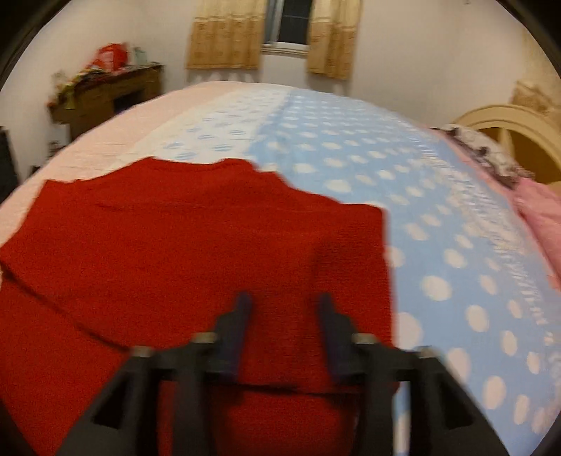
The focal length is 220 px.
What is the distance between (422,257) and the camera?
0.176 m

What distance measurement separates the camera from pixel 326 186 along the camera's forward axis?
0.245 meters

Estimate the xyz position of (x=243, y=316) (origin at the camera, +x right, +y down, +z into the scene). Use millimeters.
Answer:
(-17, 33, 92)

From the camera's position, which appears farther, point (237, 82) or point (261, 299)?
point (237, 82)

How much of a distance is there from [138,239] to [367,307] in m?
0.161

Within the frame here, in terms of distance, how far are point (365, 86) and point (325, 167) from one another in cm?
201.7

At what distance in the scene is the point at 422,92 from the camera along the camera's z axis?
4.637 ft

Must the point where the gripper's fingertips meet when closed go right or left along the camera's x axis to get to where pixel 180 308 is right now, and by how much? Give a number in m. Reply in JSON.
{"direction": "left", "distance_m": 0.056}

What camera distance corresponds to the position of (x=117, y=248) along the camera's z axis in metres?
0.125

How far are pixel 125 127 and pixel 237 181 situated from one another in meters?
0.422

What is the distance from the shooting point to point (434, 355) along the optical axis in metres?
0.062

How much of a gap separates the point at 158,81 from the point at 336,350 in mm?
2554

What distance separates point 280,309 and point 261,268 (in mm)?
27

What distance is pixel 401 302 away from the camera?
140 mm

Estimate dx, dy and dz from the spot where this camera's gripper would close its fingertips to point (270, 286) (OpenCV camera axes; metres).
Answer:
(-0.008, -0.013, -0.012)

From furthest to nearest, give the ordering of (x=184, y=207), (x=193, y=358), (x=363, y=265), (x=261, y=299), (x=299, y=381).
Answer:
(x=184, y=207) → (x=363, y=265) → (x=261, y=299) → (x=299, y=381) → (x=193, y=358)

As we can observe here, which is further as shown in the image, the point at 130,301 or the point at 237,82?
the point at 237,82

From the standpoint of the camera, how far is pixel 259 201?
0.182 m

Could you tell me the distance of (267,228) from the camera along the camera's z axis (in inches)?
6.04

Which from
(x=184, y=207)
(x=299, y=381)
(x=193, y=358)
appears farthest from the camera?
(x=184, y=207)

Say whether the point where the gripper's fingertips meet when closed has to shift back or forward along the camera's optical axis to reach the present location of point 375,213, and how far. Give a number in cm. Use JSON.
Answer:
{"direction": "forward", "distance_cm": 3.9}

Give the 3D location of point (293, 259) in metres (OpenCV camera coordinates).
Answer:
(0.007, 0.010, 0.129)

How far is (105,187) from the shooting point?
18.7 centimetres

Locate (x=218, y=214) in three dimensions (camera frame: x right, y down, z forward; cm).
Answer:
(-4.9, -2.2, 16.1)

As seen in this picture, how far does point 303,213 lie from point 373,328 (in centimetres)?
10.0

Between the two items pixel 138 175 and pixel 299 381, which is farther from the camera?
pixel 138 175

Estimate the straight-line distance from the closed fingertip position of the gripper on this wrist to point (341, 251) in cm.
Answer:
4.9
